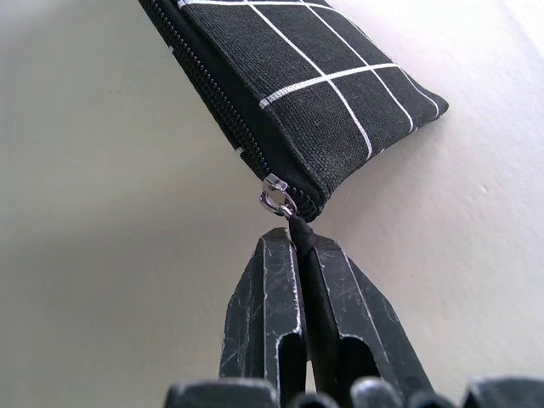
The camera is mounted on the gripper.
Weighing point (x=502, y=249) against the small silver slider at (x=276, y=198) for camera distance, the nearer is the small silver slider at (x=276, y=198).
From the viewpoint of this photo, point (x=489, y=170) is 0.16 meters away.
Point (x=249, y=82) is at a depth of 0.10 meters.
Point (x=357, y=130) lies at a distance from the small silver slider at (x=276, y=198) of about 0.04 meters.
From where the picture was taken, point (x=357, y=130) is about 0.11 meters away.
